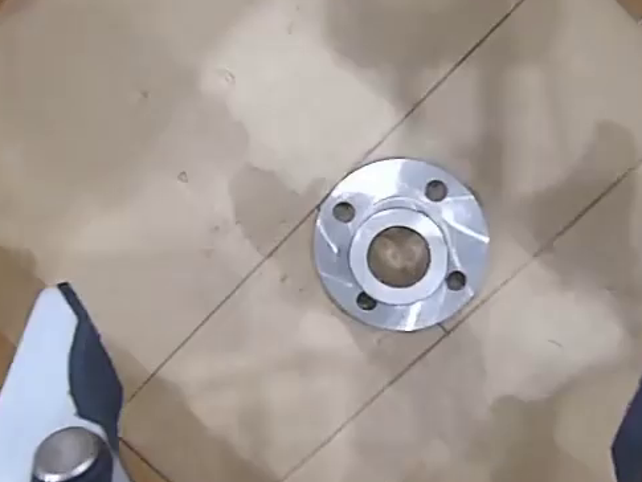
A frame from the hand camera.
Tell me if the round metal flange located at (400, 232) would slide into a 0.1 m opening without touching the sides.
Yes.

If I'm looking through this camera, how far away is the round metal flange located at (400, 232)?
0.210 m.

